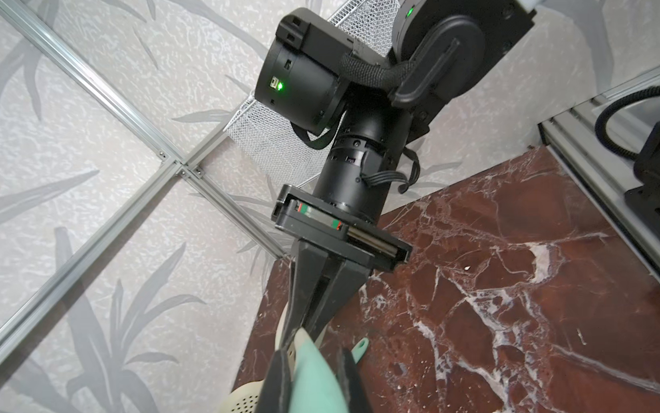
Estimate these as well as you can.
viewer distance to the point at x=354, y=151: 8.1 inches.
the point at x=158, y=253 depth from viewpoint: 23.7 inches.
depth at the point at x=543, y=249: 15.3 inches.
